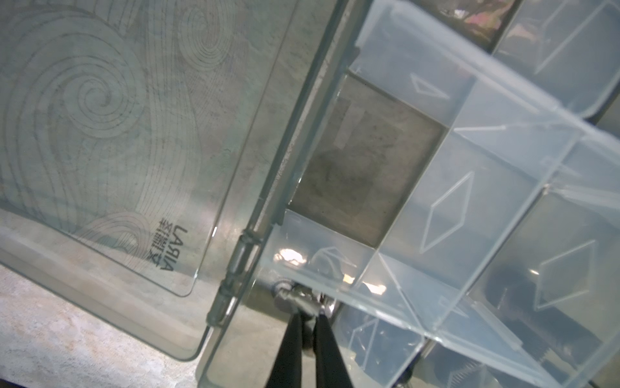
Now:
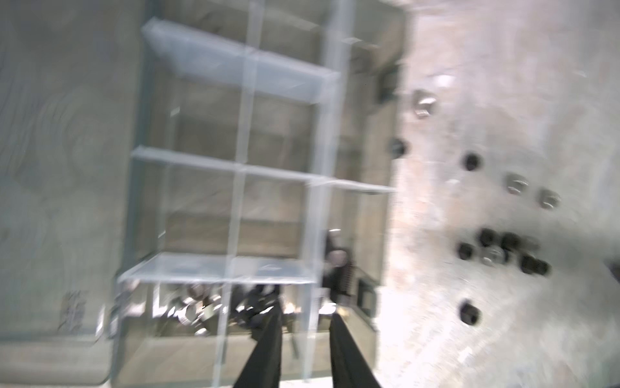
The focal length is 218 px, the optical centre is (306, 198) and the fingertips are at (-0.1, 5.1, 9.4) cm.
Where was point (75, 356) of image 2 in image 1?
[160, 297]
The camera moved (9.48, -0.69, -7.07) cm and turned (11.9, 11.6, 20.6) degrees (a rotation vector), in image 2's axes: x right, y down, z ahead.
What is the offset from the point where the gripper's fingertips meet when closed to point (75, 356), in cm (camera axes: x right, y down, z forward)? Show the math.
Match in image 1: (160, 297)
Lens distortion: small
Without the rotation = (160, 297) rotated by (-11.9, -11.6, -20.6) degrees = (125, 458)
Parallax in y = 458 − 356 = 102 px
Pixels from centre = 458 − 198 = 260 px
Depth = (focal length × move down − pixels from centre × move ahead) / parallax = (218 × (-0.69) − 260 × (-7.07)) / 102 = (-150.42 − (-1838.2)) / 102 = 1687.78 / 102 = 16.5 cm
Right of the camera ≈ -17.6 cm
Down from the camera ≈ 11.2 cm
From the fingertips = (right, down, depth) − fingertips = (-17.6, 11.2, 16.5) − (-0.1, 5.1, 9.4) = (-17.5, 6.1, 7.1) cm
Is that point where the fingertips would close? no
